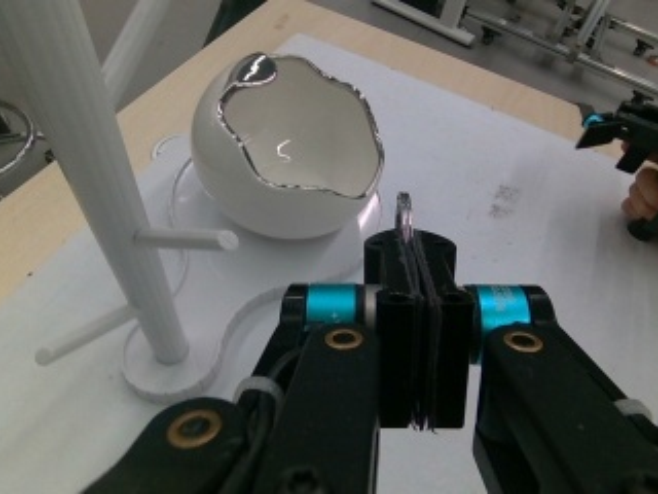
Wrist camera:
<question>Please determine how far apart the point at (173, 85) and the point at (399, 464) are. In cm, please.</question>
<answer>42.2cm</answer>
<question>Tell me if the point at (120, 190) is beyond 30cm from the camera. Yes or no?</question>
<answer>No</answer>
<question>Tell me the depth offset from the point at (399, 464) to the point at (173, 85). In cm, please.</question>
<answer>21.4cm</answer>
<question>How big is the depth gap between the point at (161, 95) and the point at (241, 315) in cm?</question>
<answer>16.3cm</answer>
